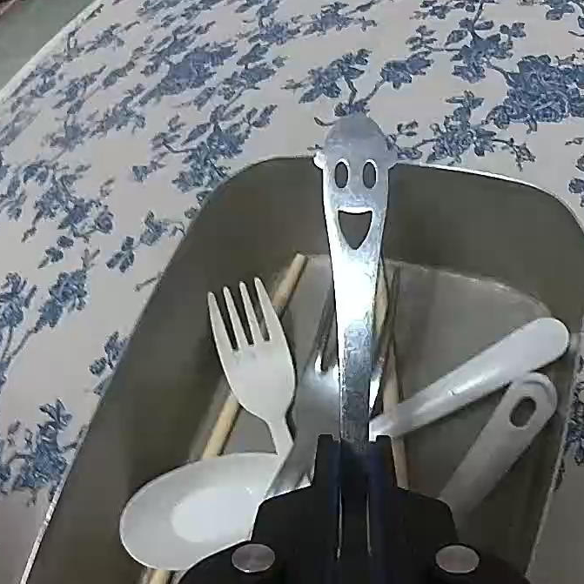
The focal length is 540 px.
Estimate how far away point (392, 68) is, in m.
0.28
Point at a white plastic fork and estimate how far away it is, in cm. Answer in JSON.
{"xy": [257, 365], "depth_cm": 18.6}
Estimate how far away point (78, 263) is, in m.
0.25
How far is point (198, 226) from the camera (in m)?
0.17
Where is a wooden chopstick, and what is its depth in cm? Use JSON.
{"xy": [223, 427], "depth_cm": 18.5}
